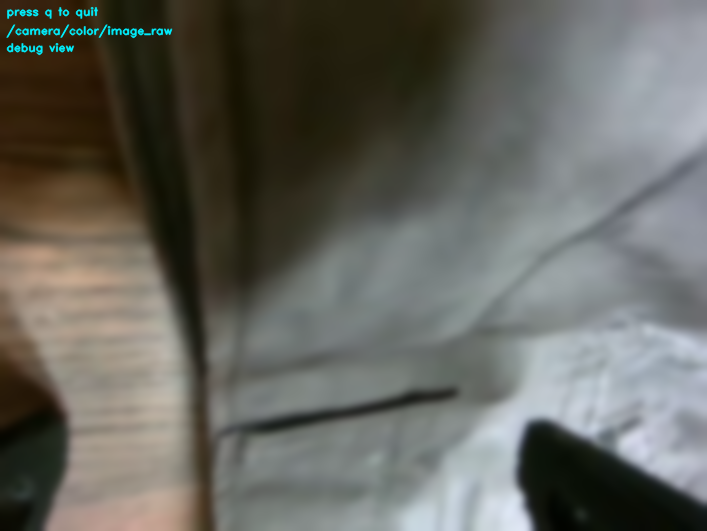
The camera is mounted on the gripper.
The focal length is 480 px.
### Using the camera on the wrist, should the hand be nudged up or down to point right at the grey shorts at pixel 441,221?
Up.

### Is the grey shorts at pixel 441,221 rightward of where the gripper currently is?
Yep.

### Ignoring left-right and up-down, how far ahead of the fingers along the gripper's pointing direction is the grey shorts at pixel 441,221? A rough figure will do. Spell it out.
Twenty-five millimetres.

